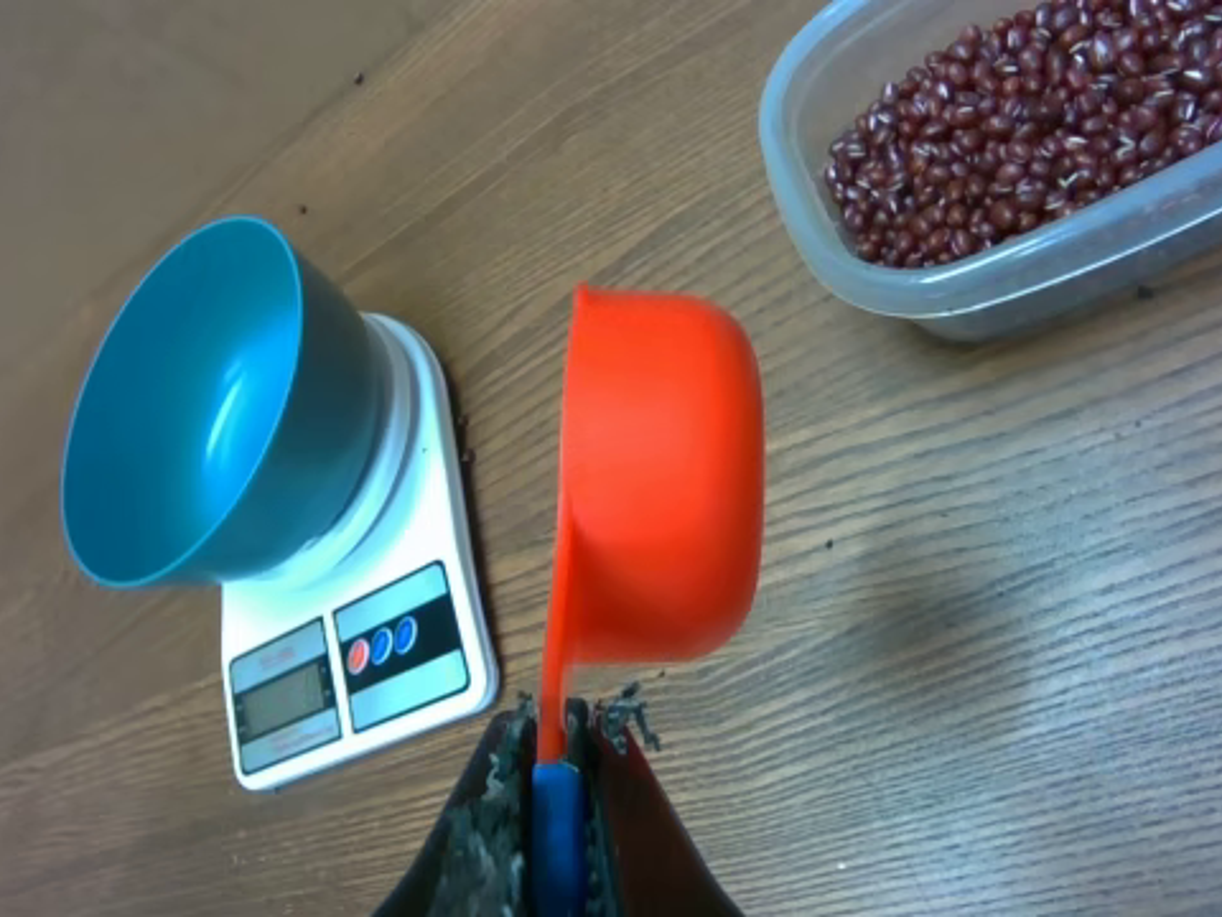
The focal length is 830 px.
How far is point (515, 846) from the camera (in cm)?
6.4
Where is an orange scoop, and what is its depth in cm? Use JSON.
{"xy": [658, 543], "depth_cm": 9.4}
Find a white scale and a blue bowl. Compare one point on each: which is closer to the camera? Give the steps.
White scale: pixel (360, 663), depth ≈ 35.9 cm
Blue bowl: pixel (227, 408), depth ≈ 43.1 cm
Comparison: 35.9 < 43.1
Closer to the camera: white scale
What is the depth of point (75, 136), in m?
0.56
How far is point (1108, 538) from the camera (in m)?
0.24
